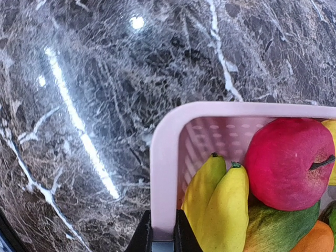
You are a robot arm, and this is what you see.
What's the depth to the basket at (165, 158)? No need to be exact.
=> 7cm
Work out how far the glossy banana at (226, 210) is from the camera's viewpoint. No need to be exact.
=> 10cm
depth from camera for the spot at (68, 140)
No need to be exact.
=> 15cm
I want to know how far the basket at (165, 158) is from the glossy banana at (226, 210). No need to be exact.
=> 6cm
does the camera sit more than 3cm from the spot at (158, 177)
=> Yes
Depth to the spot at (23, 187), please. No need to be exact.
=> 16cm
